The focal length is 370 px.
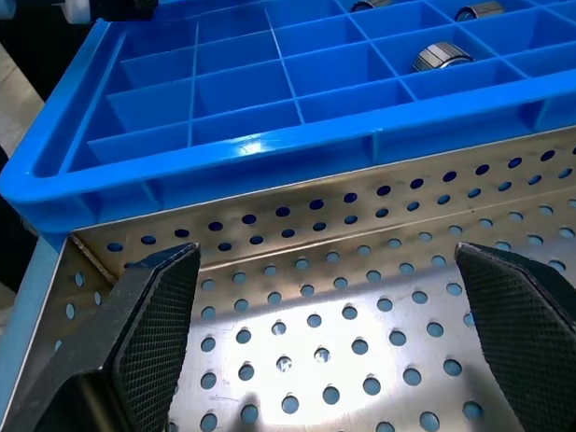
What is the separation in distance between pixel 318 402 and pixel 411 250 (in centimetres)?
8.0

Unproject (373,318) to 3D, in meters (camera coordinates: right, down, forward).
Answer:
(0.036, 0.043, 0.154)

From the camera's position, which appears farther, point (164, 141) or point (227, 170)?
point (164, 141)

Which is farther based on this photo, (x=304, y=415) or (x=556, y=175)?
(x=556, y=175)

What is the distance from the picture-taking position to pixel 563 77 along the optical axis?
150 millimetres

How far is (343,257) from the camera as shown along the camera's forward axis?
17.6 cm

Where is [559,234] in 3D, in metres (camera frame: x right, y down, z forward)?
(0.126, 0.009, 0.170)

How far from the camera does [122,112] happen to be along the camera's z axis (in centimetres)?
23.5

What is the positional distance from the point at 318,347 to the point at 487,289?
3.14 inches

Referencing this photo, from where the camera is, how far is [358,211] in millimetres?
172

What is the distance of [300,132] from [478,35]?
17.5 centimetres

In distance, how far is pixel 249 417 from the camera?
0.13 metres

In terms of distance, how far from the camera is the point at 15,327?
6.22 inches

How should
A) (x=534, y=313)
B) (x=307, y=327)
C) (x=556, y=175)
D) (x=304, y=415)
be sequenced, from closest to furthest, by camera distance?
(x=534, y=313) → (x=304, y=415) → (x=307, y=327) → (x=556, y=175)

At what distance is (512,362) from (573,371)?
0.052ft

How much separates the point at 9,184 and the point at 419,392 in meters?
0.18

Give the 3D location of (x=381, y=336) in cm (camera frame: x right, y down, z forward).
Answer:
(3.8, 4.9, 14.9)

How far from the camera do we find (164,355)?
74 mm

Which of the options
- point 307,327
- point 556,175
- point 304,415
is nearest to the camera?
point 304,415

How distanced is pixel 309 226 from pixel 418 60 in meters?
0.13

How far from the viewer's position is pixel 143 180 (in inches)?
5.46

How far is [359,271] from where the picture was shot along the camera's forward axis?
17.0cm

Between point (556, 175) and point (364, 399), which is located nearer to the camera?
point (364, 399)
